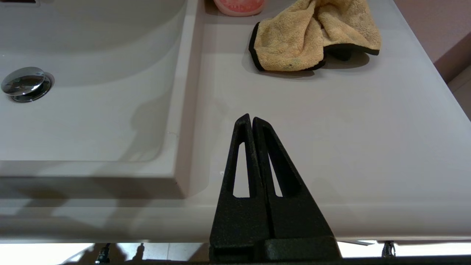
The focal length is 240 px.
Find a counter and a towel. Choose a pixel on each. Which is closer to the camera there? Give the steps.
Counter: at (349, 140), depth ≈ 30.3 cm
Towel: at (312, 35), depth ≈ 33.4 cm
Comparison: 30.3 < 33.4
Answer: counter
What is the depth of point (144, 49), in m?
0.413
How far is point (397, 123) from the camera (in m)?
0.317
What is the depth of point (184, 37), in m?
0.304
